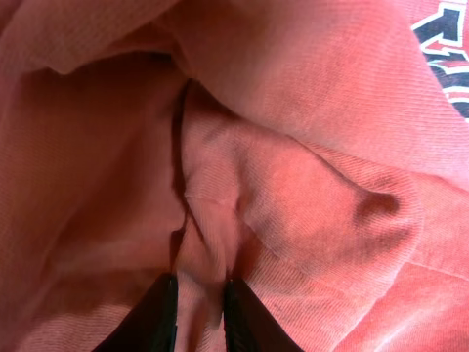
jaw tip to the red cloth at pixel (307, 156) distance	50 mm.
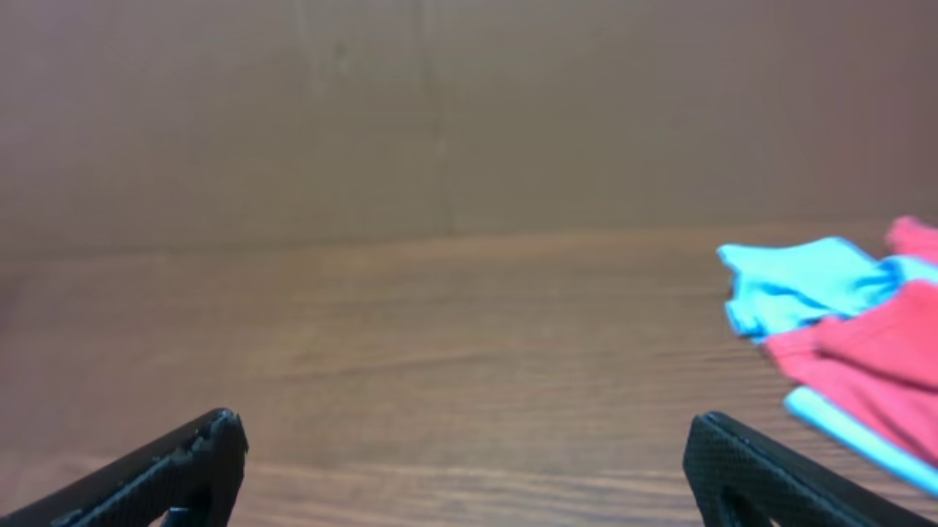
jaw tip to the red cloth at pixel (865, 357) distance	354 mm.
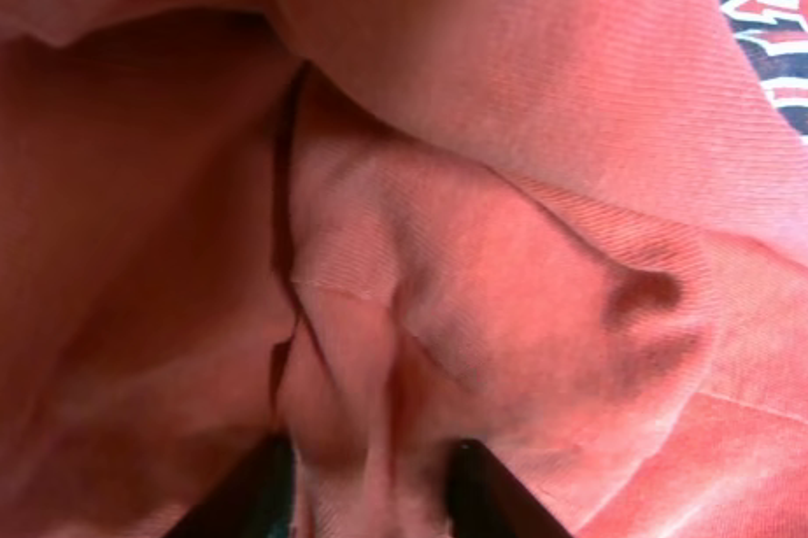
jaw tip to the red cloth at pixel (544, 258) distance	44 mm.
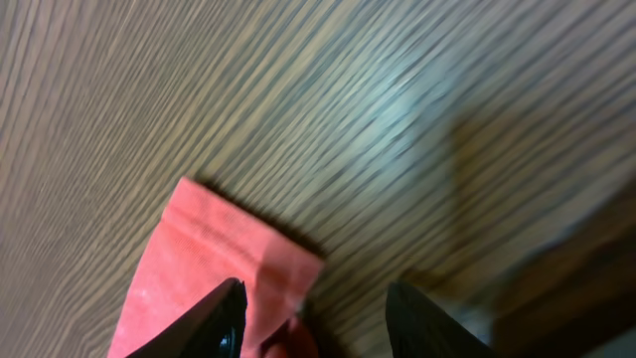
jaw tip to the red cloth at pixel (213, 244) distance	52 mm.
